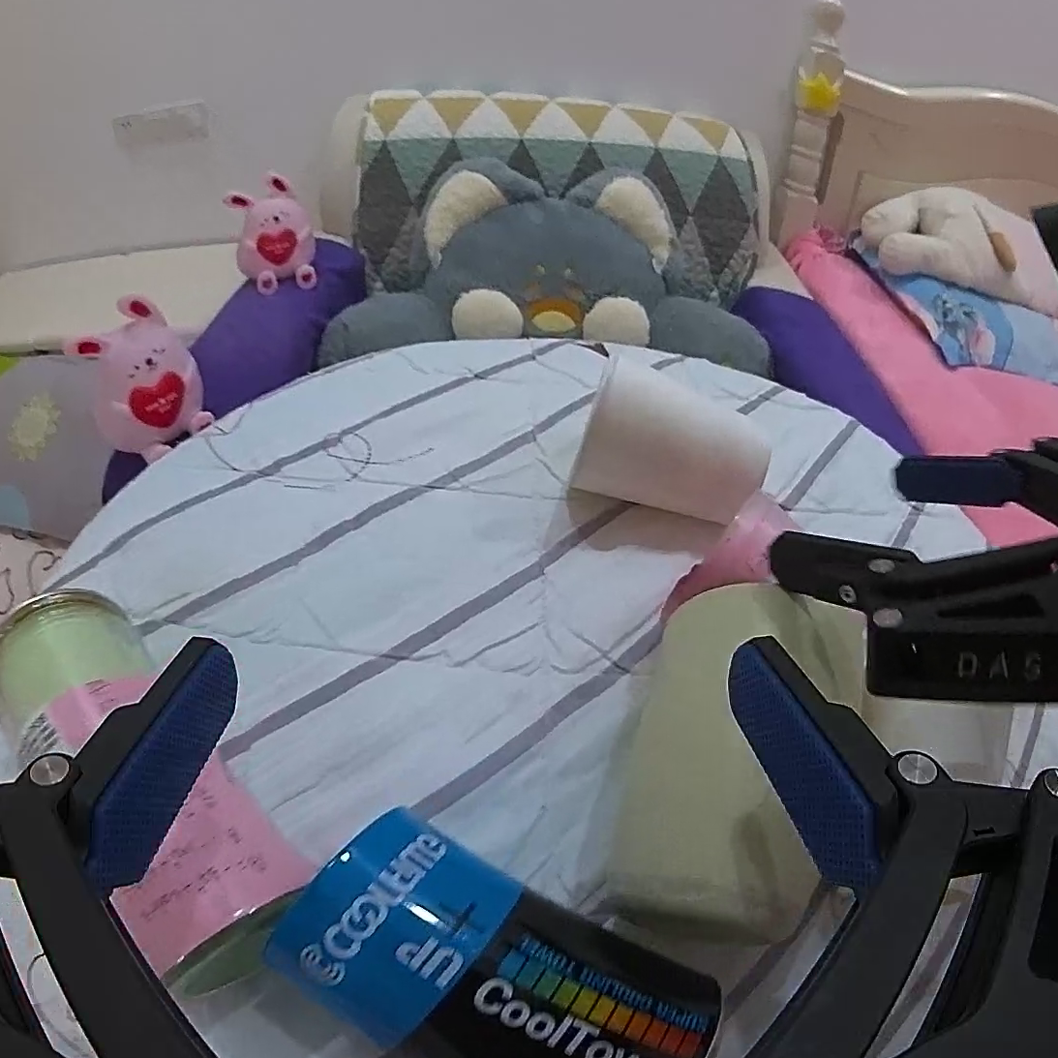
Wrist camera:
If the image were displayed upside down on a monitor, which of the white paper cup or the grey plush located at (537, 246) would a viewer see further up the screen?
the white paper cup

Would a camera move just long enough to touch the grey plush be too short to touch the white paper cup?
no

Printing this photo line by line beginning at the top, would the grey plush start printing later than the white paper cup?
no

